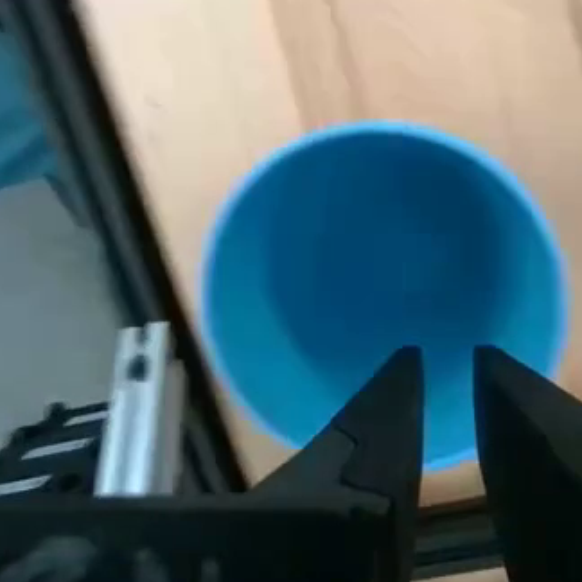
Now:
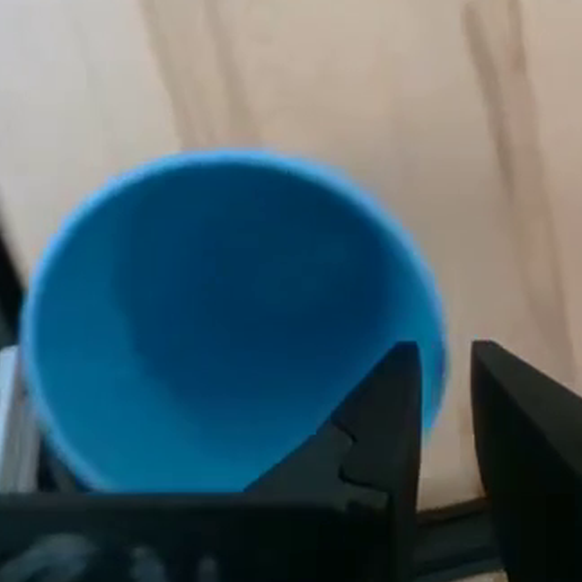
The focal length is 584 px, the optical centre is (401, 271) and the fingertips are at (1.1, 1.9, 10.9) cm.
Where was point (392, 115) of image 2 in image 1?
[502, 104]
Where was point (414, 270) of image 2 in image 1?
[538, 252]
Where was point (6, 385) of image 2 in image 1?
[157, 353]
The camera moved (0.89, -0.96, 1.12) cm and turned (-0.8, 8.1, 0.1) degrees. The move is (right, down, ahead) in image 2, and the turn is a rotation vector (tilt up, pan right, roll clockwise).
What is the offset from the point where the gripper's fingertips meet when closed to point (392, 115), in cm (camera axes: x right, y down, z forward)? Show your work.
Match in image 1: (502, 104)
Lens distortion: small
Without the rotation = (502, 104) rotated by (0.8, -8.1, -0.1) degrees = (418, 97)
Parallax in x = 418 - 392 = 26 px
Pixels from centre = 418 - 401 = 17 px
Depth = (focal length * move right - pixels from centre * move ahead) / parallax = (584 * 0.89 - 17 * 1.12) / 26 = (519.76 - 19.04) / 26 = 500.72 / 26 = 19.3 cm
Right of the camera = (x - centre x) * depth / focal length = (392 - 401) * 19.3 / 584 = -0.3 cm
Down from the camera = (y - centre y) * depth / focal length = (115 - 271) * 19.3 / 584 = -5.2 cm
From the fingertips = (right, down, depth) - fingertips = (-0.3, -5.2, 19.3) - (1.1, 1.9, 10.9) = (-1.4, -7.1, 8.4) cm
Would closing now pinch that exact spot? no
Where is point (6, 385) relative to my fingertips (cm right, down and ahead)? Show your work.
Match in image 1: (157, 353)
Lens distortion: too large to triangulate
Depth: about 19.7 cm
Right of the camera: about -13.5 cm
Down from the camera: about 3.9 cm
From the fingertips = (right, down, depth) - fingertips = (-13.5, 3.9, 19.7) - (1.1, 1.9, 10.9) = (-14.6, 2.0, 8.8) cm
Would closing now pinch that exact spot? no
